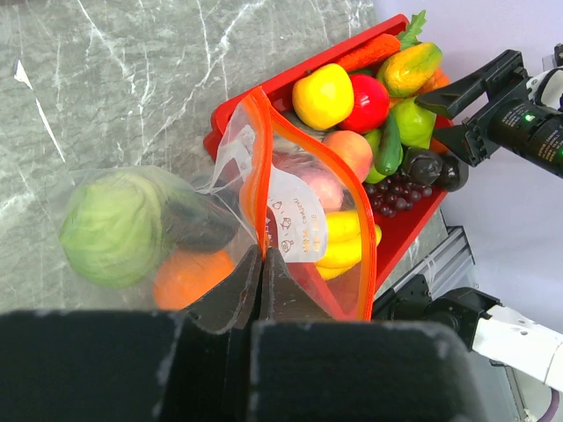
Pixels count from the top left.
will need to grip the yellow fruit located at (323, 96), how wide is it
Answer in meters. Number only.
0.076
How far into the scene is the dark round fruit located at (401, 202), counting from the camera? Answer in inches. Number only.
21.2
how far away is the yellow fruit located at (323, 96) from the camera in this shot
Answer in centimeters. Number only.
40.0
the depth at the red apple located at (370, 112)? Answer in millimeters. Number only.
462
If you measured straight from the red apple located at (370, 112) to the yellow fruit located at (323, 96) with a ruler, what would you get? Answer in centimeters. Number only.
9.5
